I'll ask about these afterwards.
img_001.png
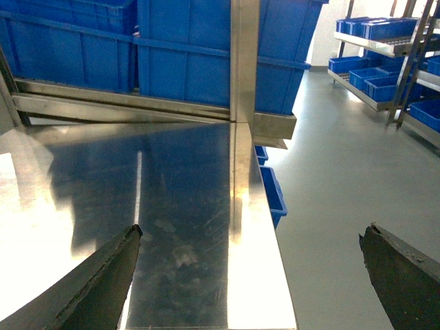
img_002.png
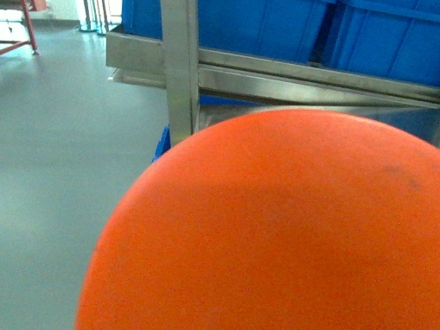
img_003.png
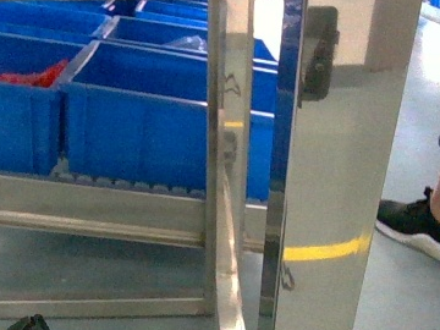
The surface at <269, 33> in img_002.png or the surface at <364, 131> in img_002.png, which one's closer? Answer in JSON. {"result": "surface at <364, 131> in img_002.png"}
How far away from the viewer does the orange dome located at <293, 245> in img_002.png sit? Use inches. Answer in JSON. {"result_in": 2.4}
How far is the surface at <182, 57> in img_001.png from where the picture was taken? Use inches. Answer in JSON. {"result_in": 28.9}
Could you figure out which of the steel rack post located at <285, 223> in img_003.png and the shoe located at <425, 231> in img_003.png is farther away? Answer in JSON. {"result": "shoe"}
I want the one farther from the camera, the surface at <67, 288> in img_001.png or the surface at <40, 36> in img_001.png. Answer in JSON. {"result": "surface at <40, 36> in img_001.png"}
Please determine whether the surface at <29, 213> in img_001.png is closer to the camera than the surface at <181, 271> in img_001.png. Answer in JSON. {"result": false}
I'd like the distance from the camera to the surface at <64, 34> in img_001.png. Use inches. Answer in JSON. {"result_in": 29.5}
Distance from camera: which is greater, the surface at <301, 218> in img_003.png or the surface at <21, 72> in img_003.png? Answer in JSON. {"result": "surface at <21, 72> in img_003.png"}
